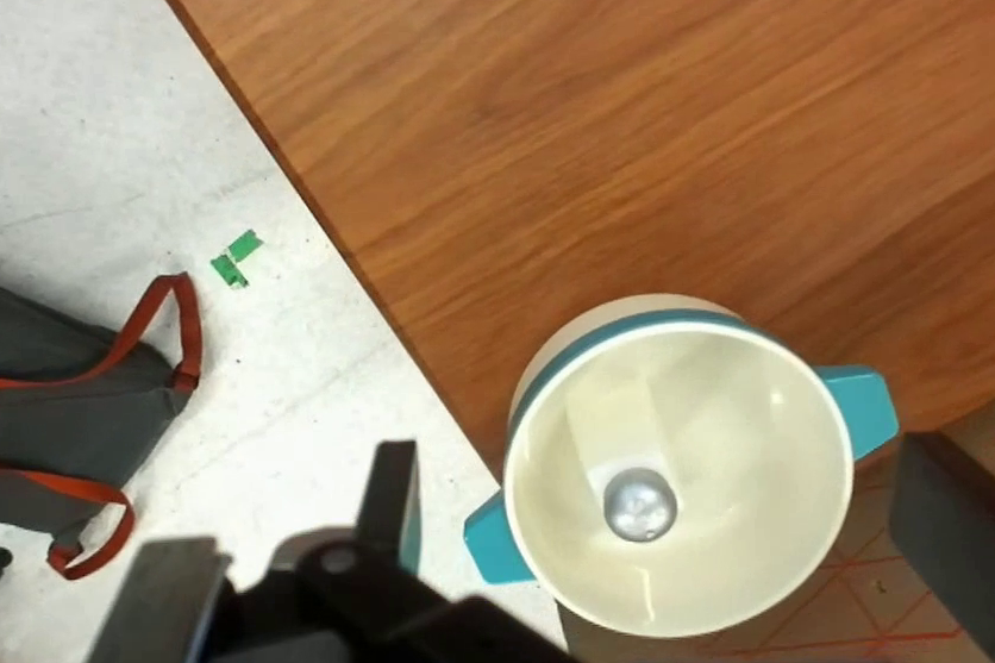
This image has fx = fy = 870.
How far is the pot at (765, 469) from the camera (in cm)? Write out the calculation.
Physical span ≈ 12.8 cm
Opposite edges: (616, 632), (742, 319)
Apparent span = √((742 − 616)² + (632 − 319)²) = 337 px
Depth = focal length × physical span / apparent span = 870 × 12.8 / 337 = 33.0 cm
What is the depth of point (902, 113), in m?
0.330
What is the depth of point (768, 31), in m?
0.321
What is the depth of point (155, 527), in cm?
120.4
